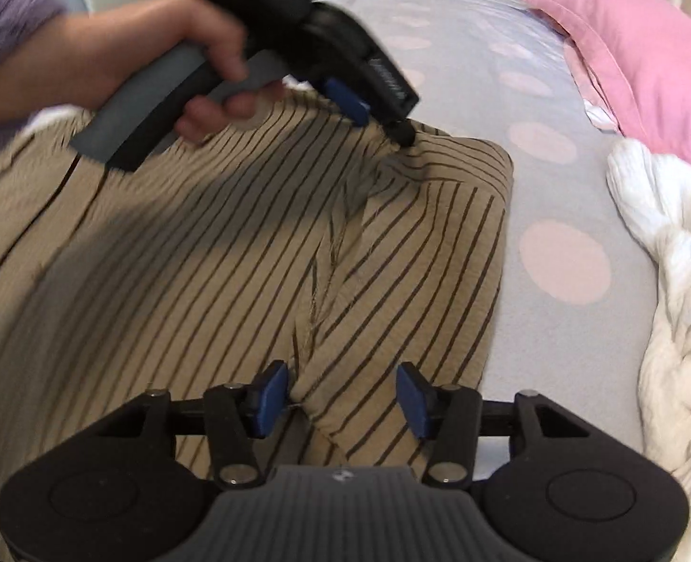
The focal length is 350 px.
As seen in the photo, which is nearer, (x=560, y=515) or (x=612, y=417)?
(x=560, y=515)

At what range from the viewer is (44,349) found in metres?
0.181

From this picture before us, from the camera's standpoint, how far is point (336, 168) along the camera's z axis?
25.1cm

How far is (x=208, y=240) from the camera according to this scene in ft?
0.728

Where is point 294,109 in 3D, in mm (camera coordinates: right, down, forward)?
(-46, -156, 297)

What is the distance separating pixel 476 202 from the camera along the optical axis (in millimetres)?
212

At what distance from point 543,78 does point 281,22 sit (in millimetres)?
421

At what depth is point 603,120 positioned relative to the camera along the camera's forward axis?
0.317 metres

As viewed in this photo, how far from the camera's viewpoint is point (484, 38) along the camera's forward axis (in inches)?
18.14

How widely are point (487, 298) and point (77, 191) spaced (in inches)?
14.20

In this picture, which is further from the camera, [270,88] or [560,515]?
[270,88]

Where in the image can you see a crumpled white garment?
[674, 275]

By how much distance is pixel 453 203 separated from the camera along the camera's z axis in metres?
0.214

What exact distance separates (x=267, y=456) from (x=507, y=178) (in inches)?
9.28

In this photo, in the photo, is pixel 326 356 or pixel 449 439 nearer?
pixel 449 439

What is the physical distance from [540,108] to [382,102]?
0.267m

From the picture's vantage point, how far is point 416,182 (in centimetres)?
23.2

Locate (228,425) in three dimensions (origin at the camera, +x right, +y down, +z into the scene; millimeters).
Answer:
(-25, 31, 71)
